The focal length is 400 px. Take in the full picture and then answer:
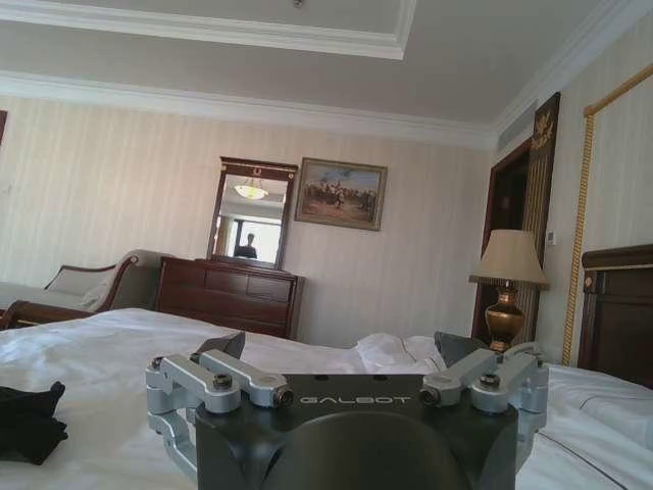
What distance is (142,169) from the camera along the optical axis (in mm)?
3894

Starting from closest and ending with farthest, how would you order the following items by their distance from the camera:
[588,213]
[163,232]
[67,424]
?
[67,424] → [588,213] → [163,232]

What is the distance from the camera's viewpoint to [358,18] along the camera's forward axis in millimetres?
2635

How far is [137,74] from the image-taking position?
3.633m

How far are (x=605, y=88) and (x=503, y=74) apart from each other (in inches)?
36.61

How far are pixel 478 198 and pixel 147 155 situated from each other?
318.3cm

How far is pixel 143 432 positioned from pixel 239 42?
113.51 inches

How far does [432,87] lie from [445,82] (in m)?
0.135

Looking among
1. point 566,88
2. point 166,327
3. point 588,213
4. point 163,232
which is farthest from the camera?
point 163,232

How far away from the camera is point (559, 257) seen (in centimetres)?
221.1

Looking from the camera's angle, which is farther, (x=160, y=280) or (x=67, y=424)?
(x=160, y=280)

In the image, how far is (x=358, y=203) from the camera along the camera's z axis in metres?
3.709

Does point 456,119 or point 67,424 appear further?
point 456,119

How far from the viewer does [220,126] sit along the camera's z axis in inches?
152.62

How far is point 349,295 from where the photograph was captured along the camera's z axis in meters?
3.656

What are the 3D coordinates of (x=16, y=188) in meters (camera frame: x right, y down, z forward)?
(-3.055, -0.594, 3.953)

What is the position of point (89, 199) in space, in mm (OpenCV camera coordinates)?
(-2295, -475, 3903)

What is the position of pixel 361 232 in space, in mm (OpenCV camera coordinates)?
(362, -143, 3697)

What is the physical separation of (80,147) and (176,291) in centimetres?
194.9

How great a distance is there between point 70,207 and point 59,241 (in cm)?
34.7

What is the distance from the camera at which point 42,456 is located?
1.725ft

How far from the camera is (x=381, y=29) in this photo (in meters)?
2.702

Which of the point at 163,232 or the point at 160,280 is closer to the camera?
the point at 160,280
